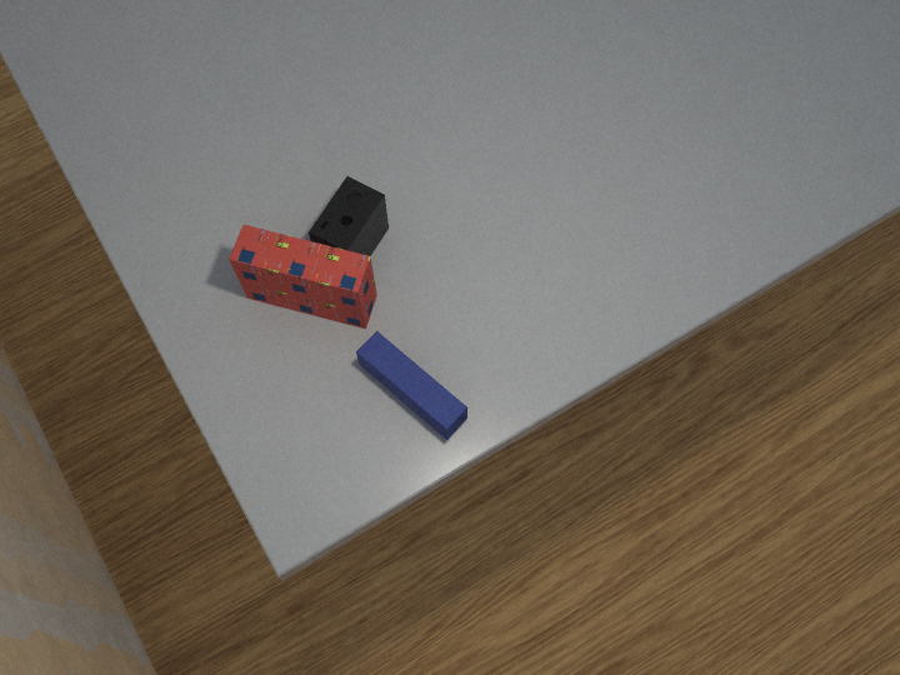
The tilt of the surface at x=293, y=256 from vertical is 90°.
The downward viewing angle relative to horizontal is 69°.
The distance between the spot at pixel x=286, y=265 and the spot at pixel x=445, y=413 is 8.3 inches.
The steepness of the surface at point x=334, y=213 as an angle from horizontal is 1°.
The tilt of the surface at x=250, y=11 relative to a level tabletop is 0°.
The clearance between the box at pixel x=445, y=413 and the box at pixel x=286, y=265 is 0.9 inches.
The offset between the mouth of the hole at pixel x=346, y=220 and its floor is 0.8 inches.
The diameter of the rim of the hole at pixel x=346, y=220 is 0.5 inches.
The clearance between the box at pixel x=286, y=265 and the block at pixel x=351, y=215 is 0.3 inches.
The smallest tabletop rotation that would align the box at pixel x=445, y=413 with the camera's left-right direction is 42°.
